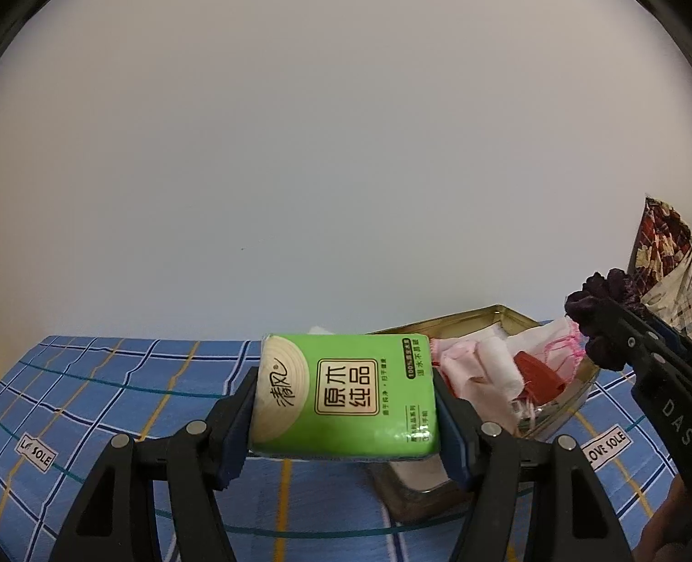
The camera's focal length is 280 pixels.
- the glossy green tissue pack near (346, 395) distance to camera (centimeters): 10
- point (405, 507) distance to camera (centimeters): 13
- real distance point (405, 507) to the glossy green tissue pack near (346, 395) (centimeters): 12
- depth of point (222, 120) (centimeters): 30
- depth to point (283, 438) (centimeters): 9
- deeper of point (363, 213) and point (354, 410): point (363, 213)
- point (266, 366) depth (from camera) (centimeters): 10
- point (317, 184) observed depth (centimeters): 34
